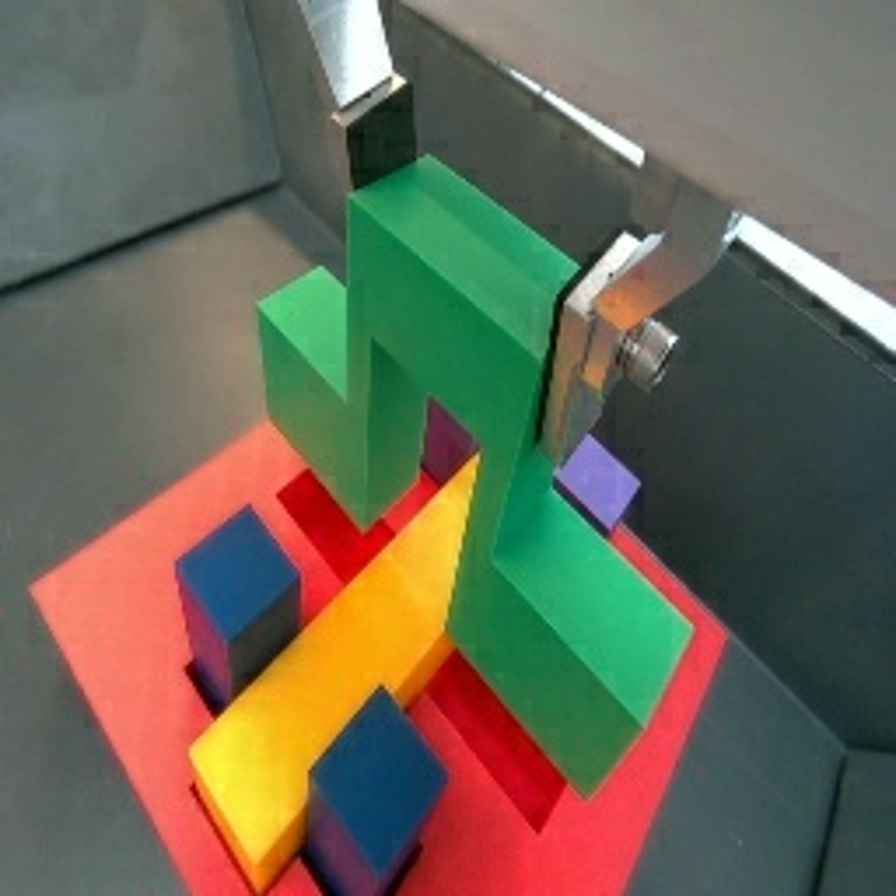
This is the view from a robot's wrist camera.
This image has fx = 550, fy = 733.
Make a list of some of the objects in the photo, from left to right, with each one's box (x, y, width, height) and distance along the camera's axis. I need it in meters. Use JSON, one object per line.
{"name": "red board", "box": [32, 424, 692, 472], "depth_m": 0.225}
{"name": "blue block", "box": [175, 508, 126, 199], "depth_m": 0.181}
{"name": "yellow block", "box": [189, 458, 287, 434], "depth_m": 0.214}
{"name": "blue block", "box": [304, 690, 144, 206], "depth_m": 0.157}
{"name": "purple block", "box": [424, 399, 52, 84], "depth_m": 0.277}
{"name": "purple block", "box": [553, 434, 87, 98], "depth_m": 0.240}

